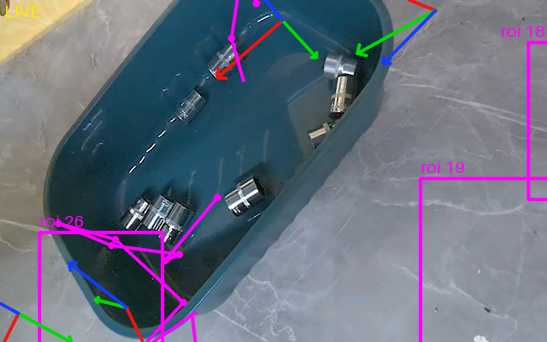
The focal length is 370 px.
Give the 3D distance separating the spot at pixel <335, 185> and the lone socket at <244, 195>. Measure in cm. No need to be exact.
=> 7
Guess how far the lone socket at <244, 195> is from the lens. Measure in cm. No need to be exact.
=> 28
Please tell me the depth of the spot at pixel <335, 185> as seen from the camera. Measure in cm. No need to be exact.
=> 27
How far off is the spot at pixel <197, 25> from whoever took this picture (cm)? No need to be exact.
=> 29
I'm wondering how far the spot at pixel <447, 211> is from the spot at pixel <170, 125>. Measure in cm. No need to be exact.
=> 22
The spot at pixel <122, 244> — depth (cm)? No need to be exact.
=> 30
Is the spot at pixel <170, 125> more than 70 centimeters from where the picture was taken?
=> No.
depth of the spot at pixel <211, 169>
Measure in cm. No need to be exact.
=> 31
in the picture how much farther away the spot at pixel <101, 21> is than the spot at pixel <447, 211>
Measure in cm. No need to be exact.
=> 17
